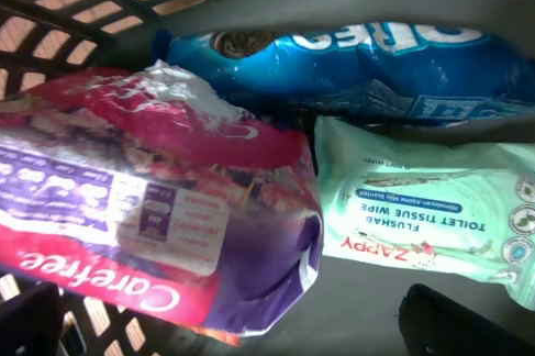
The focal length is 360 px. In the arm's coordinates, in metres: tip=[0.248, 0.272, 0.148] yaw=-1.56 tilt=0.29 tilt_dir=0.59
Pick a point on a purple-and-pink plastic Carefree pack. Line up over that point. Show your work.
Purple-and-pink plastic Carefree pack: pixel (118, 188)
Where the gripper would land: (234, 278)
Offset right in the picture ≈ -0.034 m
Offset up in the picture ≈ 0.027 m
Picture right, in the arm's axes = (cos(yaw), sin(yaw)) = (cos(-1.56), sin(-1.56)) = (0.011, -1.000)
Picture up, in the arm's axes = (-sin(yaw), cos(yaw)) = (1.000, 0.011)
Move = offset right · picture right + offset up · picture up = -0.034 · (0.011, -1.000) + 0.027 · (1.000, 0.011) = (0.027, 0.034) m
Target = tip + move = (0.248, 0.272) + (0.027, 0.034) = (0.275, 0.306) m
Length of the move = √(0.027² + 0.034²) = 0.043 m
Lined up before the move (within 0.02 m)? 0.043 ≥ 0.02, so no
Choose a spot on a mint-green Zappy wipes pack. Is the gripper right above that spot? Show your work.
Mint-green Zappy wipes pack: pixel (435, 203)
Where the gripper would land: (234, 278)
Offset right in the picture ≈ 0.087 m
Offset up in the picture ≈ 0.005 m
Picture right, in the arm's axes = (cos(yaw), sin(yaw)) = (cos(-1.56), sin(-1.56)) = (0.011, -1.000)
Picture up, in the arm's axes = (-sin(yaw), cos(yaw)) = (1.000, 0.011)
Move = offset right · picture right + offset up · picture up = 0.087 · (0.011, -1.000) + 0.005 · (1.000, 0.011) = (0.006, -0.087) m
Target = tip + move = (0.248, 0.272) + (0.006, -0.087) = (0.254, 0.185) m
Length of the move = √(0.006² + (-0.087)²) = 0.087 m
Lined up (within 0.02 m)? 0.087 ≥ 0.02, so no
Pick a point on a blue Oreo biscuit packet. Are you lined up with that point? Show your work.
Blue Oreo biscuit packet: pixel (370, 55)
Where the gripper would land: (234, 278)
Offset right in the picture ≈ 0.049 m
Offset up in the picture ≈ 0.073 m
Picture right, in the arm's axes = (cos(yaw), sin(yaw)) = (cos(-1.56), sin(-1.56)) = (0.011, -1.000)
Picture up, in the arm's axes = (-sin(yaw), cos(yaw)) = (1.000, 0.011)
Move = offset right · picture right + offset up · picture up = 0.049 · (0.011, -1.000) + 0.073 · (1.000, 0.011) = (0.074, -0.048) m
Target = tip + move = (0.248, 0.272) + (0.074, -0.048) = (0.322, 0.224) m
Length of the move = √(0.074² + (-0.048)²) = 0.088 m
Lined up (within 0.02 m)? 0.088 ≥ 0.02, so no
